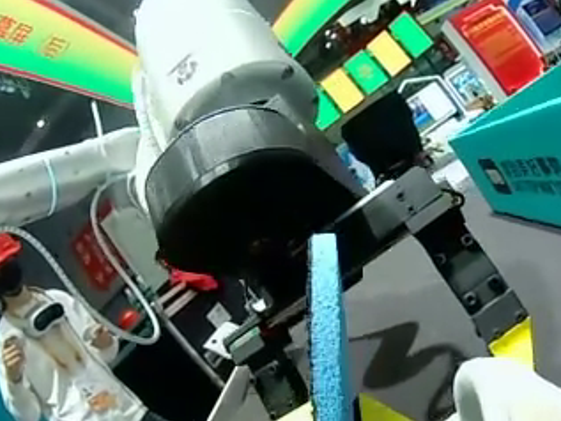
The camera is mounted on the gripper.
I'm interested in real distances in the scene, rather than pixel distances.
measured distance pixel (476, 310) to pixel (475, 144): 38cm
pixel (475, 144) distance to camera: 44cm
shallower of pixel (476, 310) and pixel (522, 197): pixel (476, 310)
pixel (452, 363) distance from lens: 28cm
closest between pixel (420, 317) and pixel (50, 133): pixel (420, 317)
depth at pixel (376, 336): 45cm
